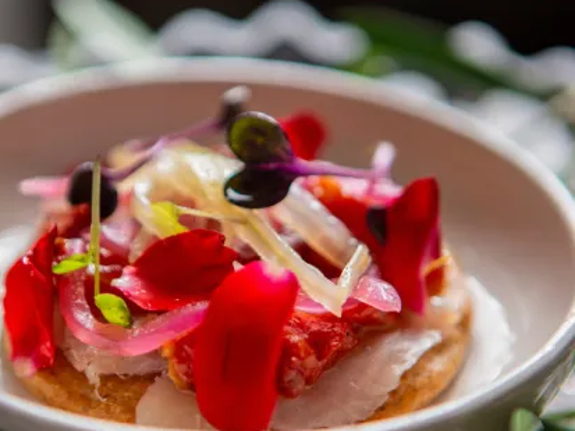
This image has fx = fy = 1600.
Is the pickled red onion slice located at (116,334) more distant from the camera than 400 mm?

No.

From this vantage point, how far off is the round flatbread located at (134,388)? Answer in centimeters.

Approximately 26.2 cm.

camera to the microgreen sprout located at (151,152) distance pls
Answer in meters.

Approximately 0.299 m.

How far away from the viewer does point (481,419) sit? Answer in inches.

Approximately 9.6 in.

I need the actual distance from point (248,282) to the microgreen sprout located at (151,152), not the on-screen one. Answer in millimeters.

Approximately 58 mm.

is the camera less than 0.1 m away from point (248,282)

No.

